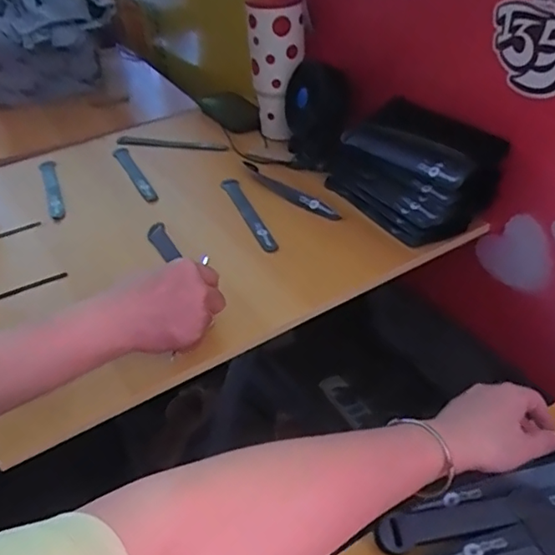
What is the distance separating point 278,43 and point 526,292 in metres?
0.57

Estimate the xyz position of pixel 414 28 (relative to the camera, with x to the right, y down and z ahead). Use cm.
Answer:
(19.4, -35.4, 80.8)

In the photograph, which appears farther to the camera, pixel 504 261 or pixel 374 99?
pixel 374 99

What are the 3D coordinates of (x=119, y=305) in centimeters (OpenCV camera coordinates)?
(-13.6, 2.4, 49.0)

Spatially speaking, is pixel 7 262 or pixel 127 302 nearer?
pixel 127 302

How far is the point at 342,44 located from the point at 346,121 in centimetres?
15.2

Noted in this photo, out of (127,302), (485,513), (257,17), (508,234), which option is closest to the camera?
(485,513)

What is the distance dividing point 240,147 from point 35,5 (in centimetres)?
116.7

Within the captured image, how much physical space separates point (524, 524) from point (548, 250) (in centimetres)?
37.0

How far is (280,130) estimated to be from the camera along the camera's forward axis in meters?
1.00

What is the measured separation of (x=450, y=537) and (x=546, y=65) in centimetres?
49.7

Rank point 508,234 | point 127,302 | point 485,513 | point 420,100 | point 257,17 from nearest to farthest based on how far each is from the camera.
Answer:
1. point 485,513
2. point 127,302
3. point 508,234
4. point 420,100
5. point 257,17

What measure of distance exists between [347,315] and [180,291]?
0.74 metres

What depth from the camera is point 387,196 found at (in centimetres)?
75.0

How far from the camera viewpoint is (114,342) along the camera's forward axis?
19.34 inches

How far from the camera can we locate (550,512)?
427 mm

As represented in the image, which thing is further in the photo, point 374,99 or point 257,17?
point 257,17

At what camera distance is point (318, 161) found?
0.90 meters

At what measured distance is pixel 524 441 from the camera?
430 mm

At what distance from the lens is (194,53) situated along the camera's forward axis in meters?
2.24

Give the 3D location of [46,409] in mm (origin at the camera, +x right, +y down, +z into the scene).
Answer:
(-204, 116, 502)

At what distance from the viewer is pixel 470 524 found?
42.4 cm

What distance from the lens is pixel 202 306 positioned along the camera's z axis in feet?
1.70
